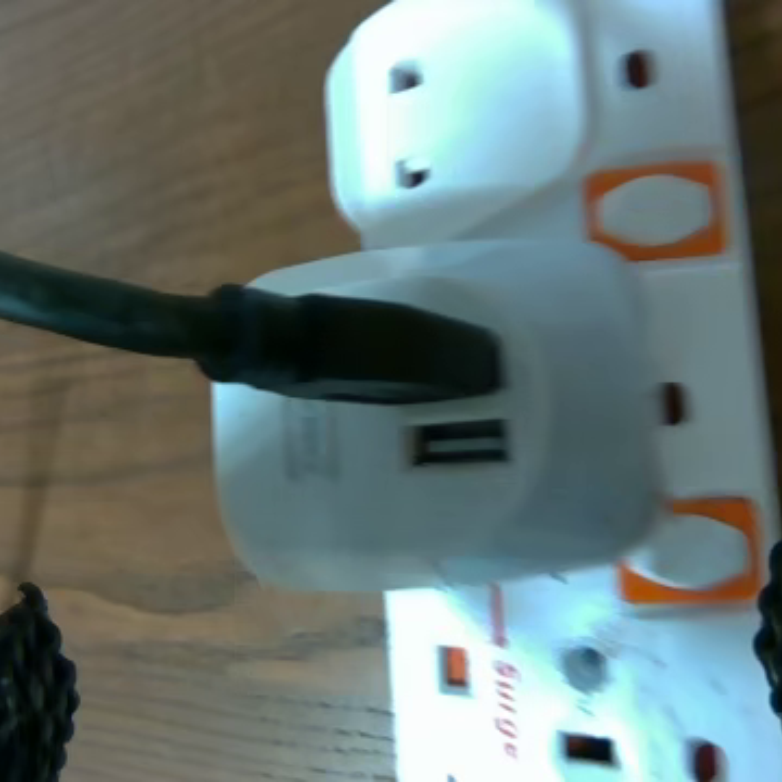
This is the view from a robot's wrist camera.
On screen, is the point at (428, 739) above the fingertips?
No.
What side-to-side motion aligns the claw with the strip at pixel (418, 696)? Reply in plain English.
The lateral shift required before the jaws line up with the strip at pixel (418, 696) is 0.5cm right.
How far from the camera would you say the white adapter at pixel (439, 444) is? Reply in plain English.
Relative to the camera, the white adapter at pixel (439, 444) sits at a depth of 9.1cm.
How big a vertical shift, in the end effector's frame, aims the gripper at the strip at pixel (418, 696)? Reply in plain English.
In the gripper frame, the vertical correction needed to align with the strip at pixel (418, 696) is 3.3cm down.
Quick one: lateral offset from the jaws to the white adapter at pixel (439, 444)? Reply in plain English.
The arm's lateral step to align the jaws with the white adapter at pixel (439, 444) is 0.7cm right.
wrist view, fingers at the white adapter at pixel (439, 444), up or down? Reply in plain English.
To line up on the white adapter at pixel (439, 444), the camera view shows the gripper should go up.
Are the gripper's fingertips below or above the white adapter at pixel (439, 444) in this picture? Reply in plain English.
In the picture, the gripper's fingertips are below the white adapter at pixel (439, 444).
